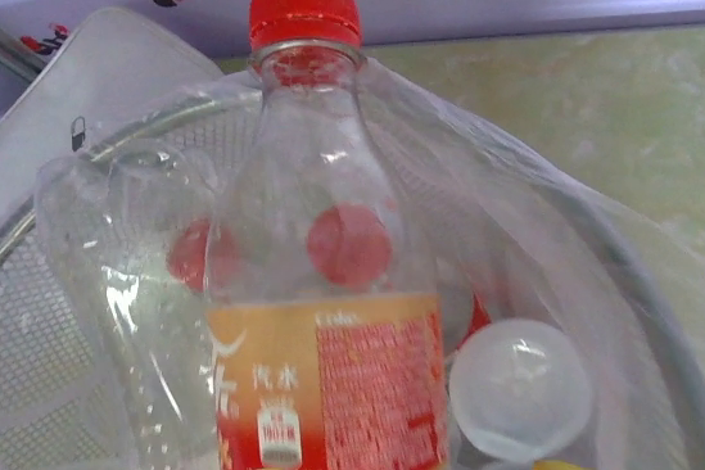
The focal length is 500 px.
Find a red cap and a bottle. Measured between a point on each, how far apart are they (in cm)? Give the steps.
Red cap: pixel (285, 10), depth ~ 12.7 cm
Bottle: pixel (325, 324), depth ~ 11.1 cm
Difference in the image plane ~ 8.0 cm
Depth difference = 12.7 - 11.1 = 1.6 cm
Distance = sqrt(difference in the image plane**2 + depth difference**2) = sqrt(8.0**2 + 1.6**2) = 8.2 cm
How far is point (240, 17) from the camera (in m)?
0.524
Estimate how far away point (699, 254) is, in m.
0.373
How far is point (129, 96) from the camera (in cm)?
45.5
